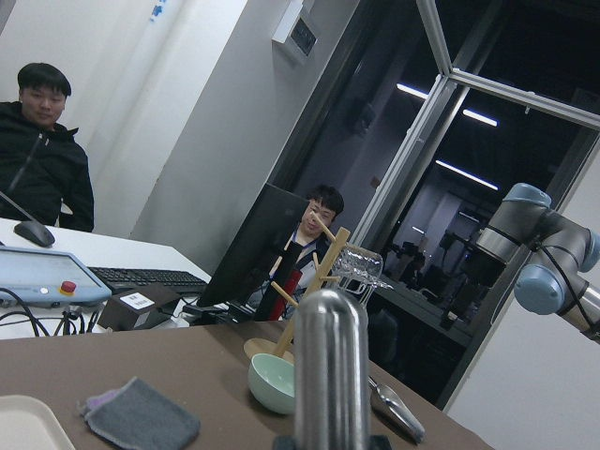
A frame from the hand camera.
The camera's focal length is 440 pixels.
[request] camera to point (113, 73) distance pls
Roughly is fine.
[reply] 2.5 m
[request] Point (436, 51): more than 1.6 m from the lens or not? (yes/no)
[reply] no
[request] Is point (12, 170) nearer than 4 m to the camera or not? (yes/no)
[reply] yes
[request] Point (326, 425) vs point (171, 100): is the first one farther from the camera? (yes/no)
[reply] no
